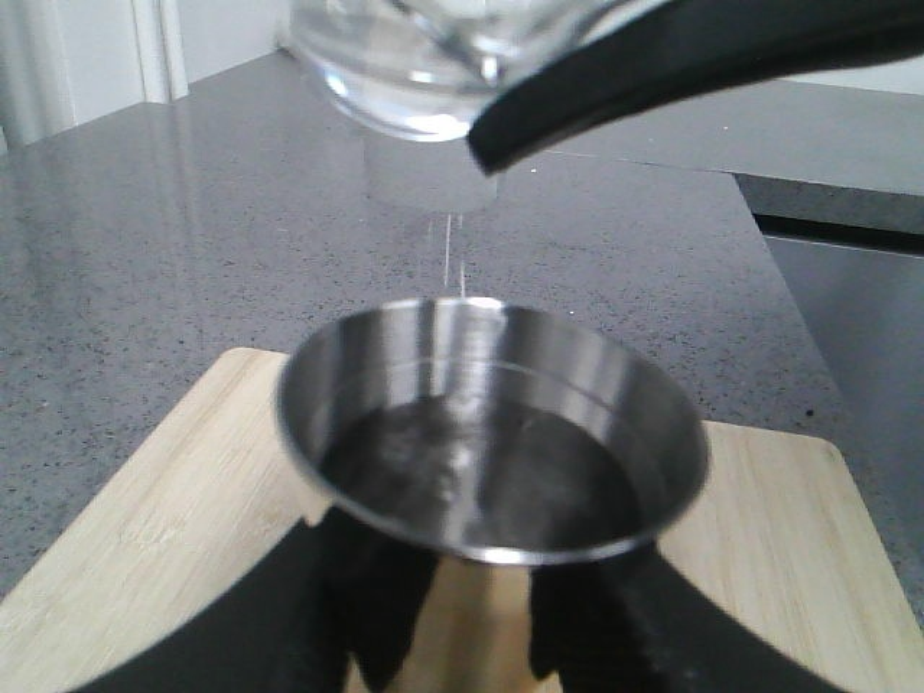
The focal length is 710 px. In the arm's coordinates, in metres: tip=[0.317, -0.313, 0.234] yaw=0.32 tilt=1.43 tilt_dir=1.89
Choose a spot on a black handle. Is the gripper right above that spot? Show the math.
Black handle: at (685, 49)
Spot straight below the gripper: (460, 520)
Offset right in the picture ≈ 0.020 m
Offset up in the picture ≈ -0.010 m (as if seen from straight overhead; perspective puts the point's pixel above the landing spot)
Picture right, in the arm's axes = (cos(yaw), sin(yaw)) = (cos(0.32), sin(0.32)) = (0.949, 0.315)
Picture up, in the arm's axes = (-sin(yaw), cos(yaw)) = (-0.315, 0.949)
Move = offset right × picture right + offset up × picture up = 0.020 × (0.949, 0.315) + (-0.010) × (-0.315, 0.949) = (0.022, -0.003) m
Goal = tip + move = (0.317, -0.313) + (0.022, -0.003) = (0.339, -0.316) m
Distance to move = √(0.022² + (-0.003)²) = 0.022 m
Lined up (within 0.02 m)? 0.022 ≥ 0.02, so no
